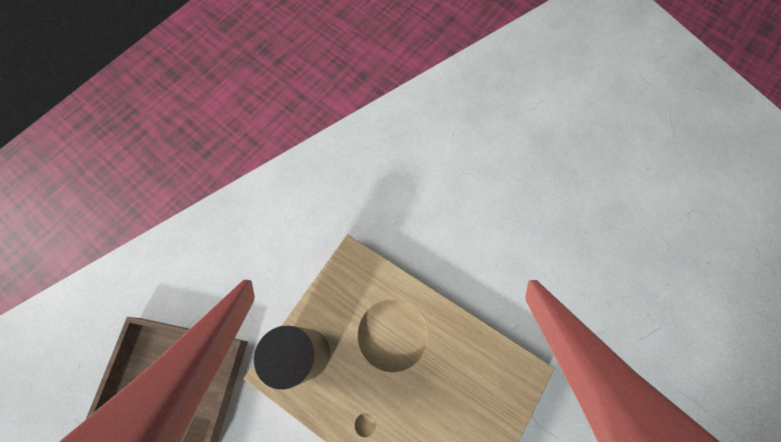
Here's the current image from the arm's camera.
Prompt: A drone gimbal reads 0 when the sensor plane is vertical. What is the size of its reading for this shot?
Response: ~72 degrees

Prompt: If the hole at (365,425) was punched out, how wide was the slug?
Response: ~1.3 centimeters

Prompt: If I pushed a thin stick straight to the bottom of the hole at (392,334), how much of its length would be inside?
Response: ~0.6 centimeters

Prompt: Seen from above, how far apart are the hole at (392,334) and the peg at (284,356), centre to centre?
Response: ~5.5 centimeters

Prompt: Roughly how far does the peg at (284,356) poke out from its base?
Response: ~4.9 centimeters

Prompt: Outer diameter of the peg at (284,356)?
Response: ~3.0 centimeters

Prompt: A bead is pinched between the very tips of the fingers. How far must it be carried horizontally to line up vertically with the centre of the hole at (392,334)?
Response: ~1.4 centimeters

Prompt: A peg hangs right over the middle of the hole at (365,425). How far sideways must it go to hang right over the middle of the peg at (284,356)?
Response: ~5.5 centimeters

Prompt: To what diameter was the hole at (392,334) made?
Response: ~4.4 centimeters

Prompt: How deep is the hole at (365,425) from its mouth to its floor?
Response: ~0.4 centimeters

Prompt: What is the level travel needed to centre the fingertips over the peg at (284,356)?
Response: ~5.9 centimeters

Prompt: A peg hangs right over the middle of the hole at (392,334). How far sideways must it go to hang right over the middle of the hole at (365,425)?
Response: ~5.4 centimeters

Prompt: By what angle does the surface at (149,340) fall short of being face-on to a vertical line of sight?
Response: ~0 degrees

